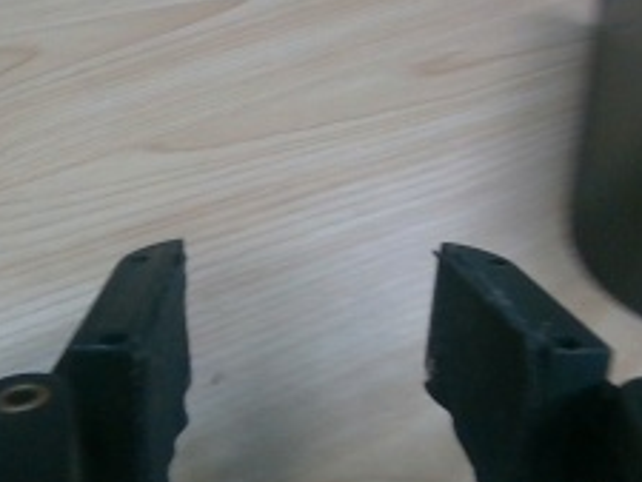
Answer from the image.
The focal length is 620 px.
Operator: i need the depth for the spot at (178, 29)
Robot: About 19.8 centimeters.
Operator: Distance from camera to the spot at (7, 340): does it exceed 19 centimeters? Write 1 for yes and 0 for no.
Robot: 0
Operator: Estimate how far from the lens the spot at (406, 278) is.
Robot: About 15.9 centimeters.
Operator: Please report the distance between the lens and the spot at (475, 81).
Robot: About 20.7 centimeters.
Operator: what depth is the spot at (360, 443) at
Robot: About 13.2 centimeters.
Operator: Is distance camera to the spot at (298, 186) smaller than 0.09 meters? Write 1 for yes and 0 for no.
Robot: 0
